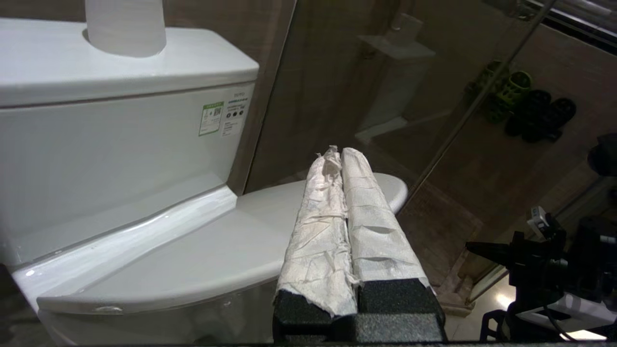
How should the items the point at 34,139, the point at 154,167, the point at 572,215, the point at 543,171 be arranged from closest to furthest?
the point at 34,139, the point at 154,167, the point at 572,215, the point at 543,171

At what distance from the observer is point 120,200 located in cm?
52.5

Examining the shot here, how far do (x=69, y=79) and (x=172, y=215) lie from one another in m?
0.329

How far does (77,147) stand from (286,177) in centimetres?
100.5

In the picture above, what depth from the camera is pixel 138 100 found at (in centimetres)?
43.6

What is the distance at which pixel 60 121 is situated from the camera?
1.241ft

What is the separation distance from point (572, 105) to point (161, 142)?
53.88 inches

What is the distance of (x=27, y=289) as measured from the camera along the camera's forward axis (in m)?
0.466

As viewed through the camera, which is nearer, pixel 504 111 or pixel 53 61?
pixel 53 61

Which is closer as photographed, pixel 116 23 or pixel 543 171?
pixel 116 23

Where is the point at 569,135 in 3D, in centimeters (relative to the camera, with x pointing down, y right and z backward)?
(-16.5, 97.2, -116.8)

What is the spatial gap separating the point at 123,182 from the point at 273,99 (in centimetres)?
61.1

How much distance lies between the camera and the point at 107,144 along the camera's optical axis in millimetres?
442

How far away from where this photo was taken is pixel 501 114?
1289 mm

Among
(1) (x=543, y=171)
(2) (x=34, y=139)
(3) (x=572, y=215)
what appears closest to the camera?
(2) (x=34, y=139)

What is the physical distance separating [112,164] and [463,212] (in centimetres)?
147.3

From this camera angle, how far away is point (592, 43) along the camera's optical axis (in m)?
1.064

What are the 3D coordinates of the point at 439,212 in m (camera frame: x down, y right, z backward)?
(0.155, 0.605, -1.459)

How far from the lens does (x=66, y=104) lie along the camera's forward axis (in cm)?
37.2

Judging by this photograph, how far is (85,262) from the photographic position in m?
0.516

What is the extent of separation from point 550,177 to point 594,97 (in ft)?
1.043

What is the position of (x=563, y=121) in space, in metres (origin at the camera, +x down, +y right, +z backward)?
(-0.218, 0.944, -1.160)

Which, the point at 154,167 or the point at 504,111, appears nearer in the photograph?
the point at 154,167
